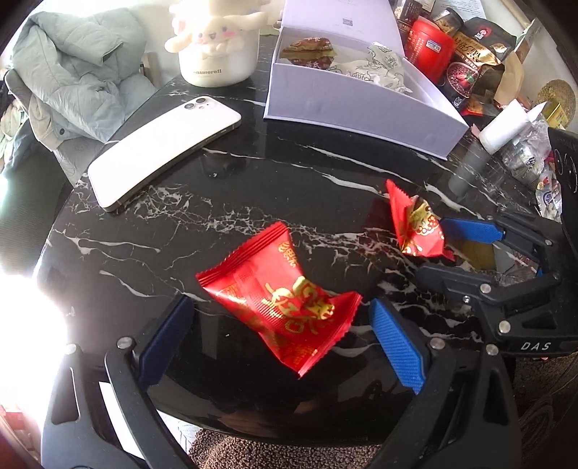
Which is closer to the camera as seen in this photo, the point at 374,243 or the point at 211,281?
the point at 211,281

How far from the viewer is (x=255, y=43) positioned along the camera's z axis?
18.1 centimetres

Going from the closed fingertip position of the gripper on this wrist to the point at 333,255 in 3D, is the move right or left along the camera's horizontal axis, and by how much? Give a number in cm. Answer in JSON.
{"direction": "right", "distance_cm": 3.3}

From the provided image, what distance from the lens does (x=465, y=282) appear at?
0.093 metres

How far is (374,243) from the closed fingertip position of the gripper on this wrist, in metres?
0.072

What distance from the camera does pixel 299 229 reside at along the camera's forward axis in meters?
0.146

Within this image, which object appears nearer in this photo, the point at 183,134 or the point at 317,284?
the point at 317,284

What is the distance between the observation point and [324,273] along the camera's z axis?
0.439 feet

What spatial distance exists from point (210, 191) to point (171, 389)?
13.5 cm

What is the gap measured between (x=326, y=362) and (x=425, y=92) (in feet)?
1.190

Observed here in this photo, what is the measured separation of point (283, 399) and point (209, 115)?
0.753 feet

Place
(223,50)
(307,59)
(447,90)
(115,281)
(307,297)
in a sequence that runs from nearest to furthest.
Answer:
(307,297), (115,281), (223,50), (307,59), (447,90)

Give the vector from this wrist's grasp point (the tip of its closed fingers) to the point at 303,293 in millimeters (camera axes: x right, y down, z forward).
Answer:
(9, -8, -39)

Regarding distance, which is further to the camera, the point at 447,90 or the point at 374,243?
the point at 447,90

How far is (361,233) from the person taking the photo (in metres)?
0.150

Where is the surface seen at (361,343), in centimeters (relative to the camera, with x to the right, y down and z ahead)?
(4.8, 6.8, 11.6)

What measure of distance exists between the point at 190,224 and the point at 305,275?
0.081 metres

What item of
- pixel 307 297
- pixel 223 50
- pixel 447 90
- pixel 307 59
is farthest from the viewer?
pixel 447 90

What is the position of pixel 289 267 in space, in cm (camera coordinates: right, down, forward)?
(0.3, 1.6, 9.8)

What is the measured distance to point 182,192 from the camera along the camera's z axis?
0.487 ft

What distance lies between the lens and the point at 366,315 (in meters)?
0.124

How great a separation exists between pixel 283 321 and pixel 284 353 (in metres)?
0.025

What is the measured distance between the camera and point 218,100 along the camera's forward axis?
20.7 cm

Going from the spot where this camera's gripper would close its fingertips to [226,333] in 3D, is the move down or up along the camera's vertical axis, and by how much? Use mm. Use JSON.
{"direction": "down", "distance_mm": 23}

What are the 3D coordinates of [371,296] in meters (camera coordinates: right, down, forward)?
(0.057, 0.042, 0.130)

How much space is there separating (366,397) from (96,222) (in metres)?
0.227

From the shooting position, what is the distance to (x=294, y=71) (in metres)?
0.149
